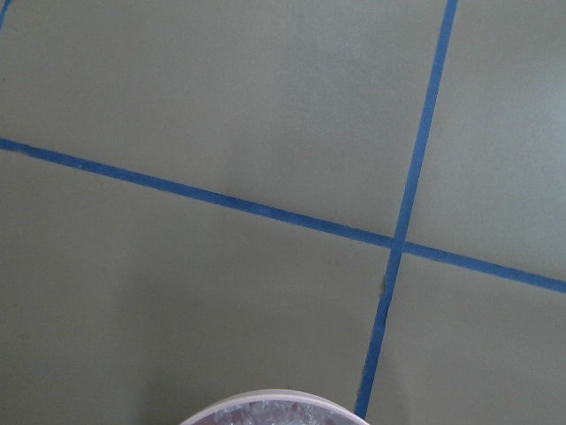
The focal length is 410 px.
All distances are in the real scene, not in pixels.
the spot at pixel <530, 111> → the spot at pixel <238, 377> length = 35.4 centimeters.
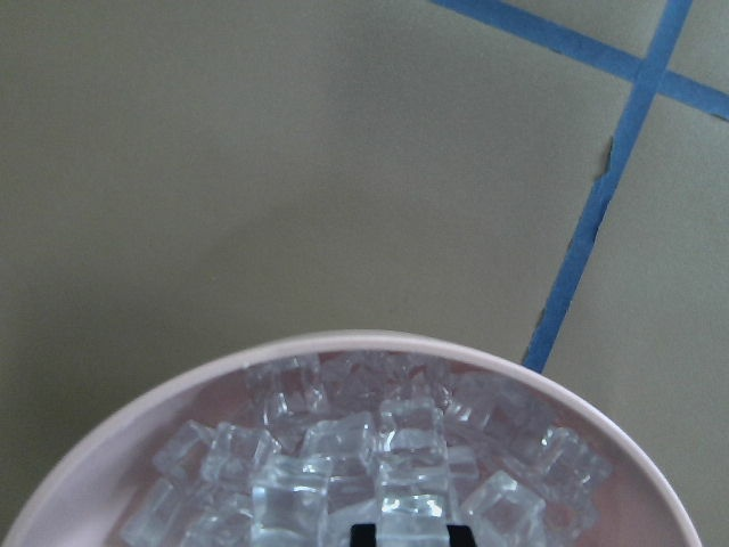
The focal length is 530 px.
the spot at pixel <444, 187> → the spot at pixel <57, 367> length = 18.1 centimeters.
